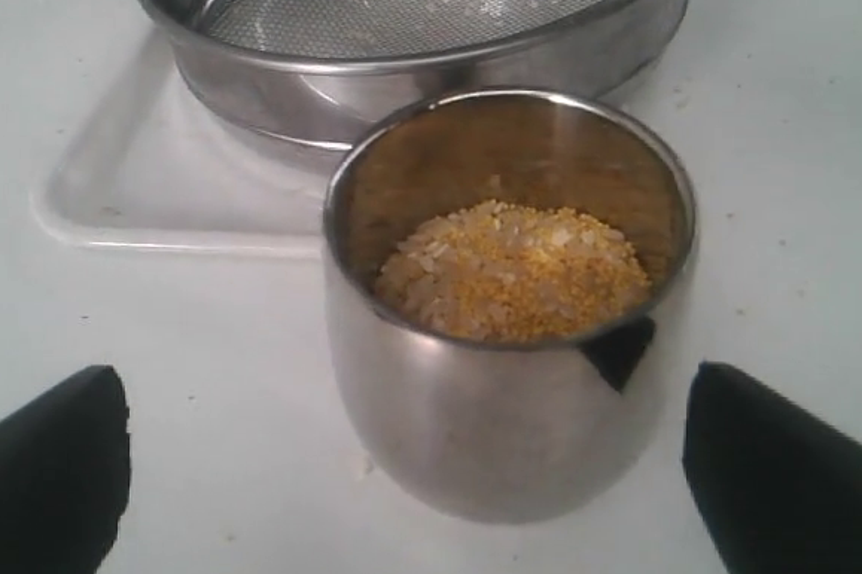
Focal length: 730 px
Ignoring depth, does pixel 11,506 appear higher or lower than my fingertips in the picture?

In the picture, pixel 11,506 appears lower than the fingertips.

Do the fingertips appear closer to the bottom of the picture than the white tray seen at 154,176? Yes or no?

Yes.

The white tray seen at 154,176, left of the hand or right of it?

Compared with the jaws, the white tray seen at 154,176 is off to the left.

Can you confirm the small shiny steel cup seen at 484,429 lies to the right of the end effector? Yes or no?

Yes.

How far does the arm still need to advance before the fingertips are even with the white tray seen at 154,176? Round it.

The gripper's remaining advance to be level with the white tray seen at 154,176 is 0.14 m.

